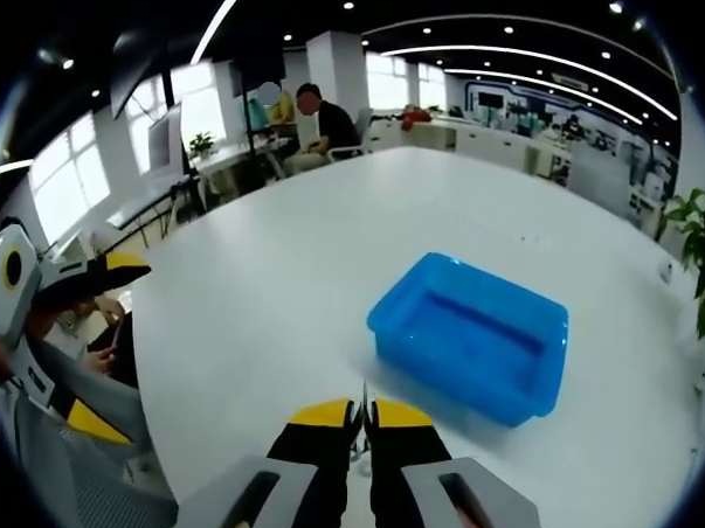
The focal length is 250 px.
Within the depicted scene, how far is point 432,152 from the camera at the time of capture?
944 millimetres

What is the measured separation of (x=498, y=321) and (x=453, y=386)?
10.4 cm

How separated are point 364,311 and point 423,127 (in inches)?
124.60

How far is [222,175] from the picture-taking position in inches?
99.92

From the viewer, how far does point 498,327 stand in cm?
22.4

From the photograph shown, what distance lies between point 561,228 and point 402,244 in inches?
15.03

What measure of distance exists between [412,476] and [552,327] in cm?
22.9

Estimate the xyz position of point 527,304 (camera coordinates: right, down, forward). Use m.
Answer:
(0.173, 0.037, 0.198)

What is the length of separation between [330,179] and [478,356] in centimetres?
61.8

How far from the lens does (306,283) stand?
319 mm

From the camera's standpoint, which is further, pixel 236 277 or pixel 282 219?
pixel 282 219

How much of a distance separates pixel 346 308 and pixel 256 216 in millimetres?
363

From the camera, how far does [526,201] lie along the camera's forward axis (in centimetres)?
50.1

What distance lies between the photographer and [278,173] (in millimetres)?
2090

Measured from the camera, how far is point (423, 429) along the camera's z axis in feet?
0.236

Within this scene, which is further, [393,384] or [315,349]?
[315,349]

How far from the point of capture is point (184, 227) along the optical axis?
1.868 feet

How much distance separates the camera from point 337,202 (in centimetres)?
53.1

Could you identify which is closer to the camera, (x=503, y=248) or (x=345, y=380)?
(x=345, y=380)

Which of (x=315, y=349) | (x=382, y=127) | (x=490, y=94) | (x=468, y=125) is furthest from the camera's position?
(x=490, y=94)

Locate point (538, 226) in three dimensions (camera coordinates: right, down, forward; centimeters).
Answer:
(38.3, -8.6, 40.2)

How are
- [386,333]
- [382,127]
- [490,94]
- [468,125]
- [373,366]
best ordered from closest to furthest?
[386,333] → [373,366] → [468,125] → [382,127] → [490,94]

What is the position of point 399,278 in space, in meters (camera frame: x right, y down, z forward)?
(0.059, 0.018, 0.310)
